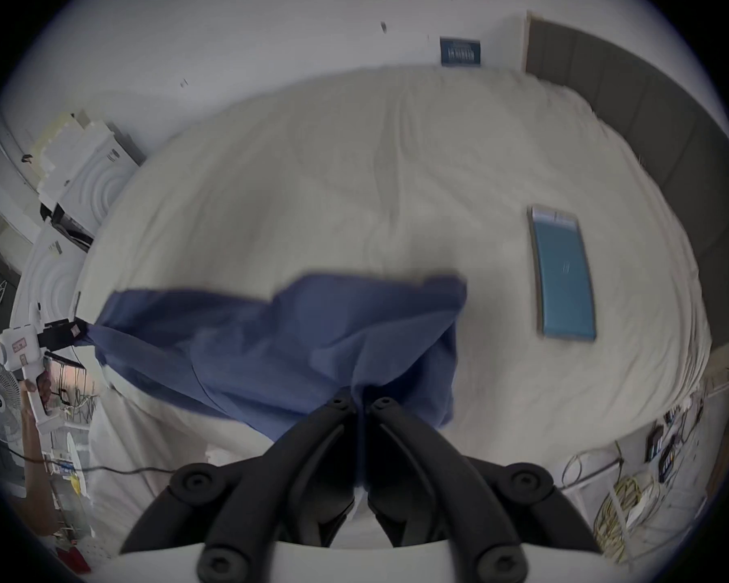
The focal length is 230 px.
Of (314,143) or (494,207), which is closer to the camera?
(494,207)

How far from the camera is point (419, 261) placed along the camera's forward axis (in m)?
0.228

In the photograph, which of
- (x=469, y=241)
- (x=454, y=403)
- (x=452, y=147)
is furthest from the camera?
(x=452, y=147)

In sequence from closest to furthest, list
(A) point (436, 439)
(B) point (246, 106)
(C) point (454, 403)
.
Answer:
(A) point (436, 439), (C) point (454, 403), (B) point (246, 106)

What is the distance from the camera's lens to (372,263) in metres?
0.236

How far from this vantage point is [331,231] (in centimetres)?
26.1

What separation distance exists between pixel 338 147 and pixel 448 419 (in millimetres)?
399

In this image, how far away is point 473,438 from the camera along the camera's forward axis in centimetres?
15.9

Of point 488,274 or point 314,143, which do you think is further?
point 314,143

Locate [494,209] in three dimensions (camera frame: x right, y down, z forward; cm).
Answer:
(15.6, -9.9, 23.9)

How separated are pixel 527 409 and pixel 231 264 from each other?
371 millimetres

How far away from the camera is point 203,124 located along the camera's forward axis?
25.79 inches

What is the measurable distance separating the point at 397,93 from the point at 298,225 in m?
0.426

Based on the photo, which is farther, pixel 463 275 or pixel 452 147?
pixel 452 147

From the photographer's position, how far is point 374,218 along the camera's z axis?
257mm

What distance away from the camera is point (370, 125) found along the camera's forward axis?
1.136 feet

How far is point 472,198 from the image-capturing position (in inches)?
9.80

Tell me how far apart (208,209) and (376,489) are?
1.466ft

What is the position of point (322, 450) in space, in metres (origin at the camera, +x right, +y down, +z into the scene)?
(-0.013, 0.050, 0.061)

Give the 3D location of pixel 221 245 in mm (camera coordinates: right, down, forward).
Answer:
(-208, -67, 288)

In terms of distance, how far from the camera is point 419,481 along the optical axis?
0.050 m

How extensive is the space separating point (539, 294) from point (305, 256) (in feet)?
0.848

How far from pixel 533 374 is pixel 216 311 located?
0.349 meters
